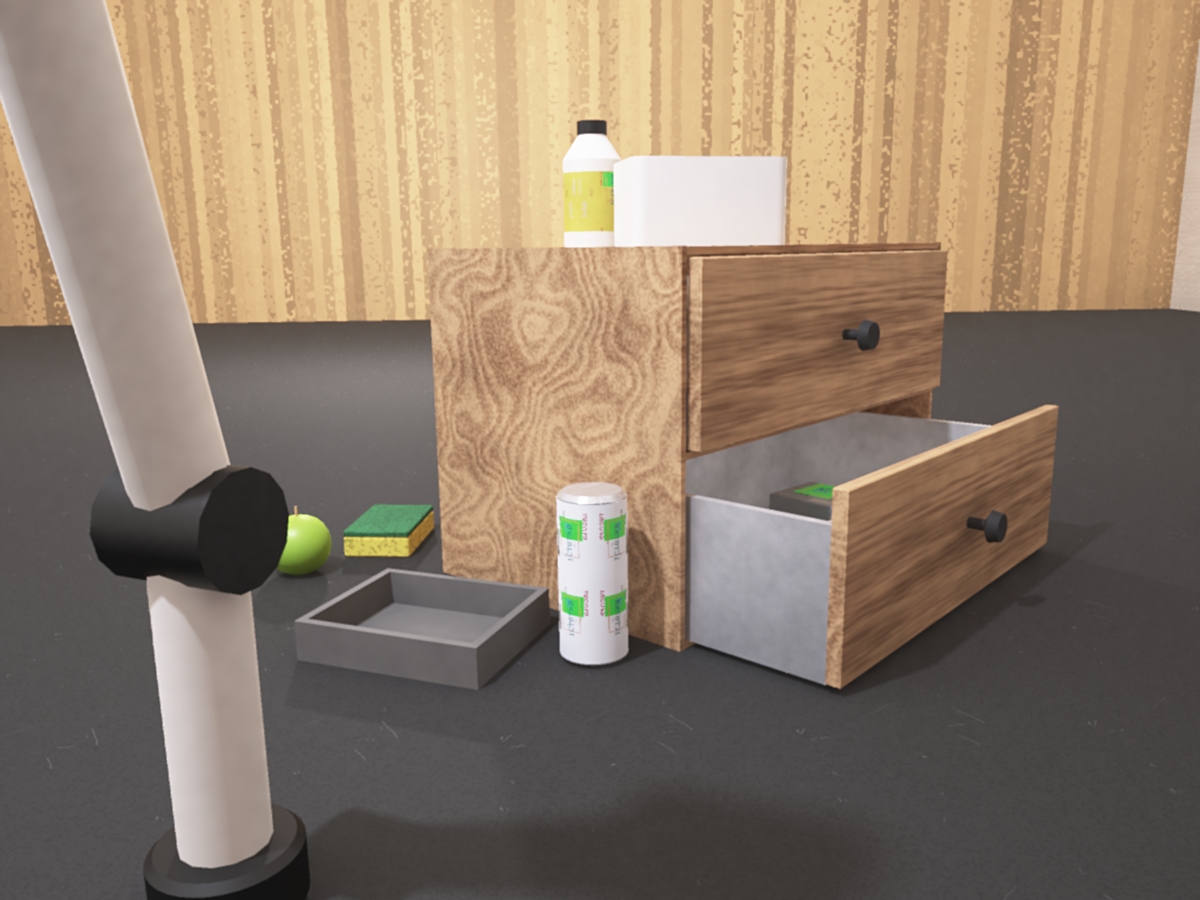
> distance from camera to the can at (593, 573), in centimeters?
Approx. 70.5 centimetres
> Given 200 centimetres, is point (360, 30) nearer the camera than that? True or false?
False
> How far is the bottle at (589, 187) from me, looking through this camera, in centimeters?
Approx. 93.0 centimetres
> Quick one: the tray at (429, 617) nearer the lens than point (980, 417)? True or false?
True
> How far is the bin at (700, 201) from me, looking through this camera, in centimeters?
Approx. 82.0 centimetres
